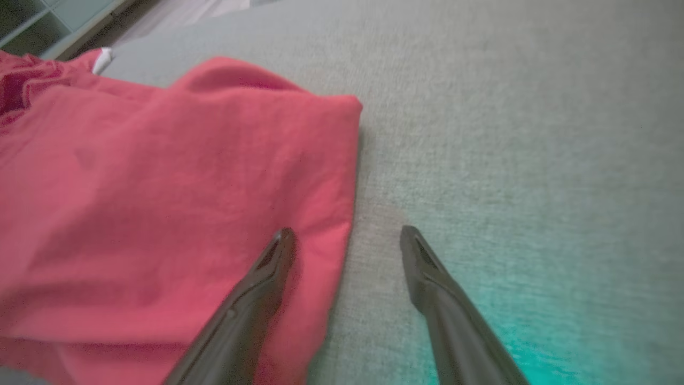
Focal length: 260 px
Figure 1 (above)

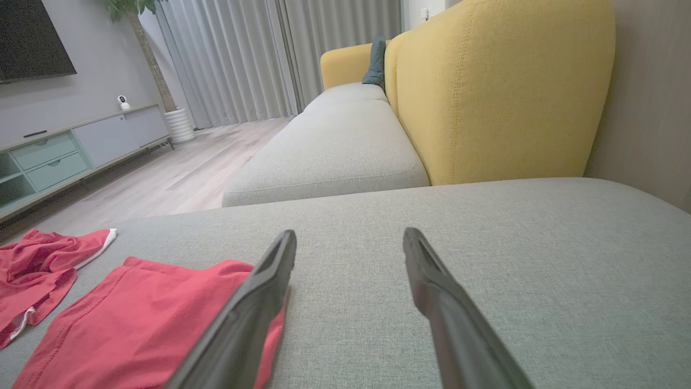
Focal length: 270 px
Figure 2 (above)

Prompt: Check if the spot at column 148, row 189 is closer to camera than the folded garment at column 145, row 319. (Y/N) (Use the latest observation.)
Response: N

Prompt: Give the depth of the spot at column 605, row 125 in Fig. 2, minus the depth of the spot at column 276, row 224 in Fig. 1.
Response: 396 millimetres

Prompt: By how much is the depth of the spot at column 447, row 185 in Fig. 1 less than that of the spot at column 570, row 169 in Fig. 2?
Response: 447 millimetres

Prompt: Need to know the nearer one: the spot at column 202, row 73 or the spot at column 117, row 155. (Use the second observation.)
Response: the spot at column 117, row 155

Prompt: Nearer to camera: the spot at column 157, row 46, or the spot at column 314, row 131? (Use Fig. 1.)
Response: the spot at column 314, row 131

